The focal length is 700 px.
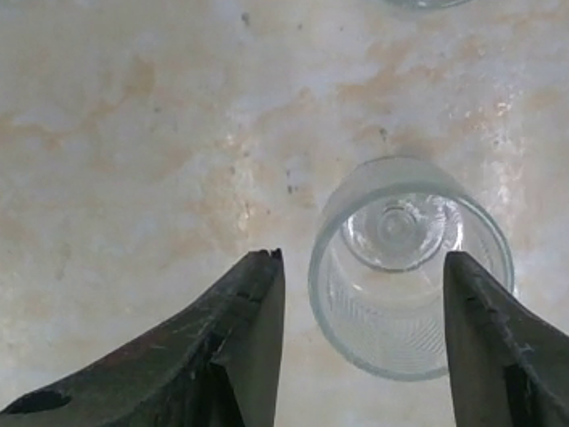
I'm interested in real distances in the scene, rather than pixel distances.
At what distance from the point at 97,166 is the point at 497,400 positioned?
0.951 feet

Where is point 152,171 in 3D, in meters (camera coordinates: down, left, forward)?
(-0.021, 0.062, 0.345)

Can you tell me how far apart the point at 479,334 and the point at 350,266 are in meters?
0.25

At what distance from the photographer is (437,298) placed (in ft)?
1.13

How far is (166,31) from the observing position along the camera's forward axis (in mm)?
332

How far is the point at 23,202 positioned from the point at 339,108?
15.9cm

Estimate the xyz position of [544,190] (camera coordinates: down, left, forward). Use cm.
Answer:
(-1.1, -12.7, 32.8)

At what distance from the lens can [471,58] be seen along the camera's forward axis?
0.32 meters

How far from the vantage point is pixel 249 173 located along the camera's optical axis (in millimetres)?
341

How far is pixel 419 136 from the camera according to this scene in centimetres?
32.9

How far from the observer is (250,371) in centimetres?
10.9

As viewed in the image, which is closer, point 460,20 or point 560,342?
point 560,342

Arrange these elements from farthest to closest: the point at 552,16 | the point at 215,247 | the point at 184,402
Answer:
the point at 215,247 → the point at 552,16 → the point at 184,402

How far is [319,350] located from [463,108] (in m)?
0.14

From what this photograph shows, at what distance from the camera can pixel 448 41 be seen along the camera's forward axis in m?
0.32

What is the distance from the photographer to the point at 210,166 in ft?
1.12

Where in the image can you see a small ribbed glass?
(405,261)

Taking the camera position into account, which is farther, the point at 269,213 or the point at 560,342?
the point at 269,213
